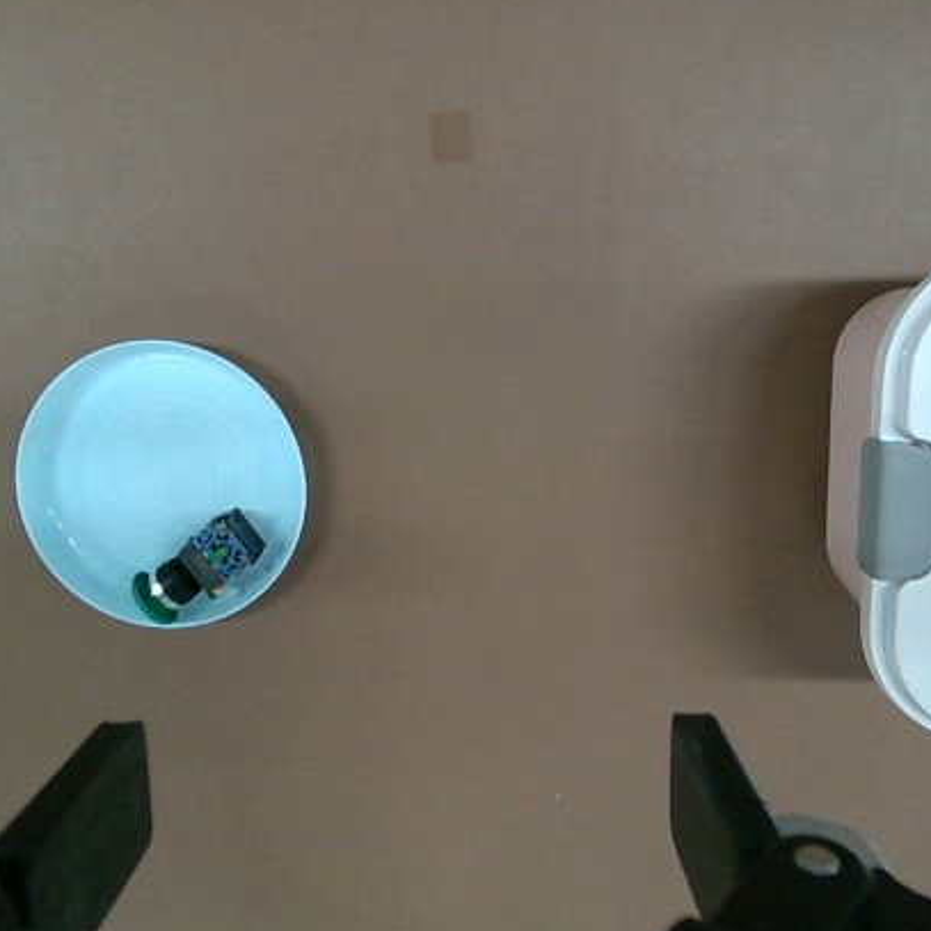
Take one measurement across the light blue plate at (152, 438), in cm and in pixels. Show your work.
Real size ≈ 18.5 cm
Edges: (17, 484), (305, 484)
Size in the image = 305 - 17 = 288 px
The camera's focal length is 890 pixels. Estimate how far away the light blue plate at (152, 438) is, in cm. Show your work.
Depth = focal length · real size / size in the image = 890 · 18.5 / 288 = 57.2 cm
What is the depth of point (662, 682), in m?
0.574
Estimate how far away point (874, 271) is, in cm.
53.2
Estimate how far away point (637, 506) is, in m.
0.559
